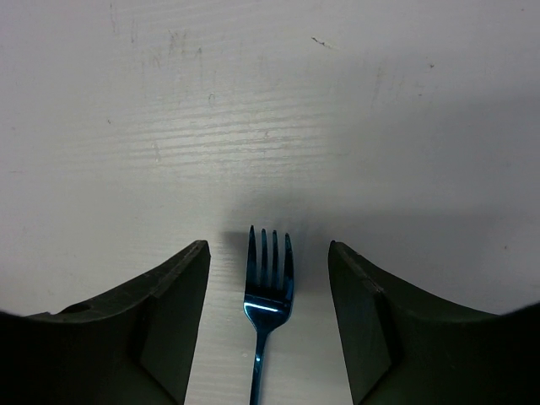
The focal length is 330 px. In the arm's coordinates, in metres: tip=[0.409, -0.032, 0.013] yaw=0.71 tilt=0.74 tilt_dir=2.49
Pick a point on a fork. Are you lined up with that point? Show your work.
Fork: at (267, 299)
Going straight down, the gripper lands at: (270, 243)
Error right in the image ≈ -0.002 m
Error up in the image ≈ -0.029 m
Image right, in the arm's axes = (cos(yaw), sin(yaw)) = (cos(0.71), sin(0.71)) = (0.758, 0.652)
Image up, in the arm's axes = (-sin(yaw), cos(yaw)) = (-0.652, 0.758)
Move = error right × image right + error up × image up = -0.002 × (0.758, 0.652) + (-0.029) × (-0.652, 0.758) = (0.017, -0.023) m
Target = tip + move = (0.409, -0.032) + (0.017, -0.023) = (0.426, -0.055) m
Distance to move = √(0.017² + (-0.023)²) = 0.029 m
Lined up (within 0.02 m)? 0.029 ≥ 0.02, so no
